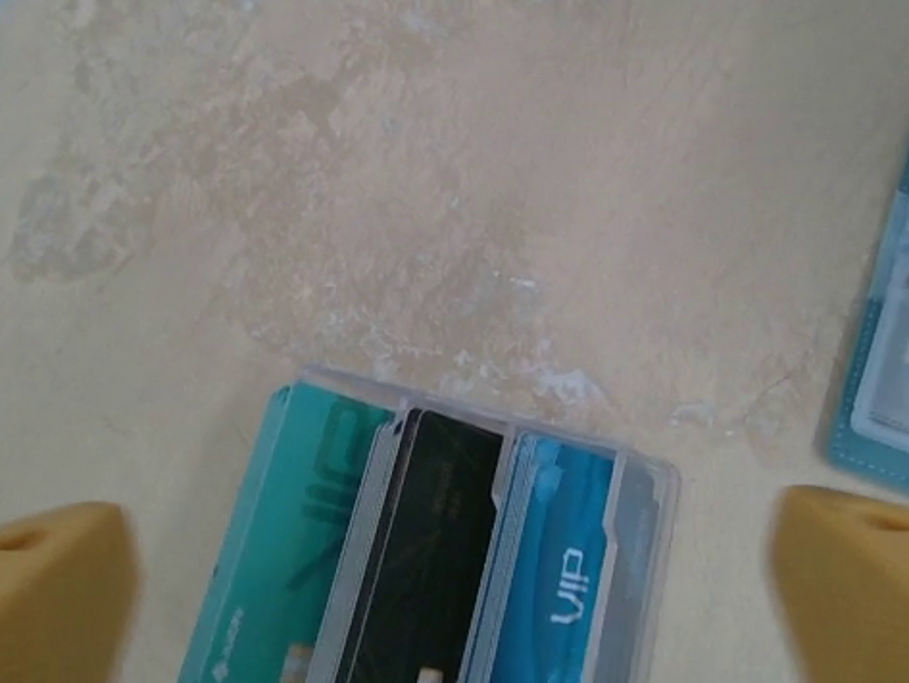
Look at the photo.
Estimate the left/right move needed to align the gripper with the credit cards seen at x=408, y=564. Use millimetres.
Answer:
10 to the left
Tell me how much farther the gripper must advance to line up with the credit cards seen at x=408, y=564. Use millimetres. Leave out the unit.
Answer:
82
